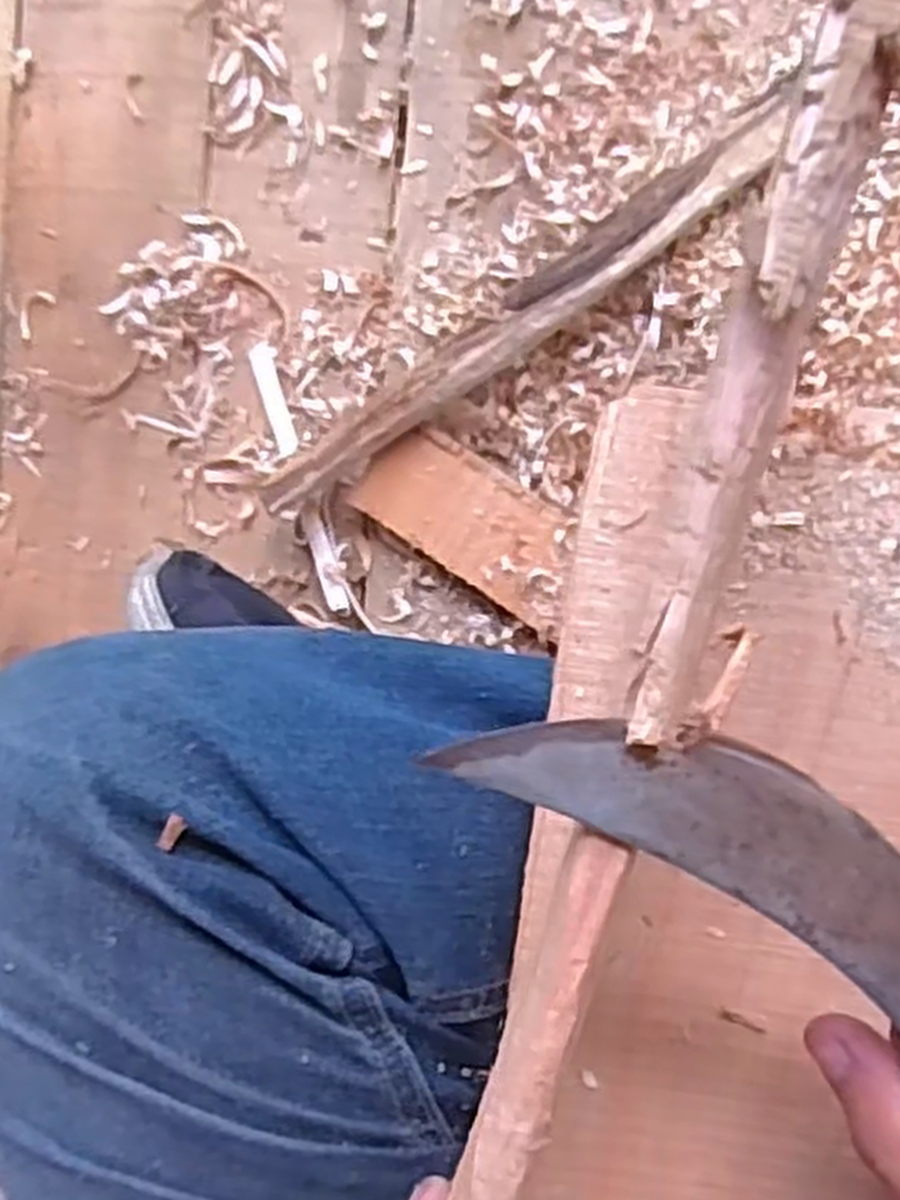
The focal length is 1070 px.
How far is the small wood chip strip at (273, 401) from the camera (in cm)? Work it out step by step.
Edges: (259, 343), (288, 458)
Real size: about 5.2 cm
Size in the image = sqrt((288 - 259)^2 + (458 - 343)^2) = 119 px
Depth = focal length * real size / size in the image = 1070 * 5.2 / 119 = 46.8 cm
